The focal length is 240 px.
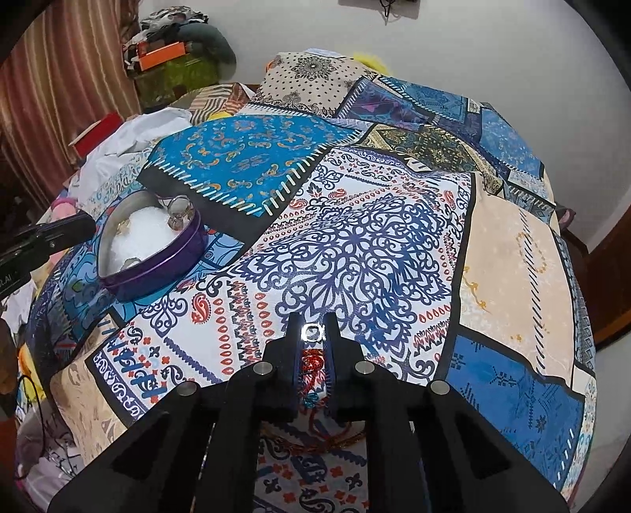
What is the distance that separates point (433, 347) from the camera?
112 millimetres

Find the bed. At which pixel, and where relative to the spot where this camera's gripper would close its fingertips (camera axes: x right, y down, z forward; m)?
(508, 245), offset (0.201, -0.052, 0.054)

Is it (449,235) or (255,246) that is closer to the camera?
(449,235)

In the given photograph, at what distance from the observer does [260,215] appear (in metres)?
0.216

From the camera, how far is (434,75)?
0.887 metres

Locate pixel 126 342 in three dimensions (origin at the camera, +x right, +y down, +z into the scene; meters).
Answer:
(-0.104, 0.047, 0.105)

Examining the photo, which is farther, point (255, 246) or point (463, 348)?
point (255, 246)

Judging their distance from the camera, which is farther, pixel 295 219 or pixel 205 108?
pixel 205 108

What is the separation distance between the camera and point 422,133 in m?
0.339

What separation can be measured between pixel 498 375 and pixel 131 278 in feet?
0.834

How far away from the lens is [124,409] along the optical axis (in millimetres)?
78

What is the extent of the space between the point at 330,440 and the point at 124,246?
0.679 feet

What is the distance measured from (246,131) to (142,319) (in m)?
0.272

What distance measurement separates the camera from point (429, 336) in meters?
0.116

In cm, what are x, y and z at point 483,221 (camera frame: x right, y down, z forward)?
(16.2, -3.6, 17.9)

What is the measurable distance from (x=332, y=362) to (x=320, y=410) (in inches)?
1.20

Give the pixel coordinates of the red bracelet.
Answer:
(312, 360)

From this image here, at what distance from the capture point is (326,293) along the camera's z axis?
12.9 centimetres

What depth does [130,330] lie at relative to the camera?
0.369 ft
